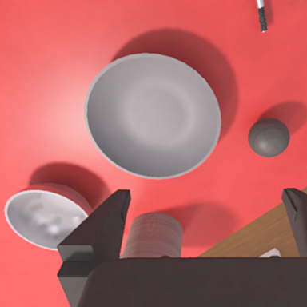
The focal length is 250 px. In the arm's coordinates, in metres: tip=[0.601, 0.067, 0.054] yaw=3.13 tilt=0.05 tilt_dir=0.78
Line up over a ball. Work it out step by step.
Ball: pixel (268, 137)
Going straight down, the gripper lands at: (201, 105)
Offset right in the image ≈ 0.062 m
Offset up in the image ≈ -0.021 m
Image right, in the arm's axes = (cos(yaw), sin(yaw)) = (cos(3.13), sin(3.13)) = (-1.000, 0.012)
Image up, in the arm's axes = (-sin(yaw), cos(yaw)) = (-0.012, -1.000)
Move = offset right × image right + offset up × image up = 0.062 × (-1.000, 0.012) + (-0.021) × (-0.012, -1.000) = (-0.062, 0.022) m
Goal = tip + move = (0.601, 0.067) + (-0.062, 0.022) = (0.539, 0.089) m
Distance to move = √((-0.062)² + 0.022²) = 0.066 m
Lined up already (within 0.02 m)? 0.066 ≥ 0.02, so no
